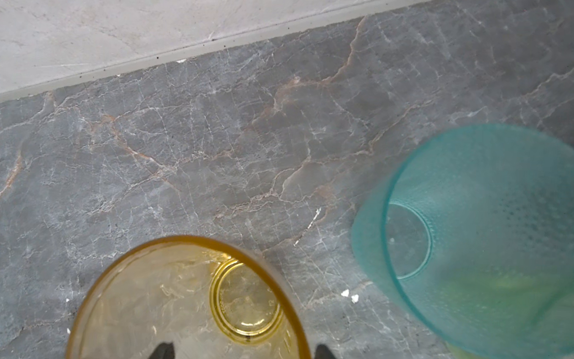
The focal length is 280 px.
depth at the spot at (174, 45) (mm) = 260
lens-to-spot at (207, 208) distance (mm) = 232
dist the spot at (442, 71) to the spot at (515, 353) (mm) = 201
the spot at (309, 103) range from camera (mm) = 248
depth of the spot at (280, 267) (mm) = 223
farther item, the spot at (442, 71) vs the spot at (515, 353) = spot at (442, 71)
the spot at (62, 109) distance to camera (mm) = 253
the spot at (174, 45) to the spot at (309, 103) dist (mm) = 137
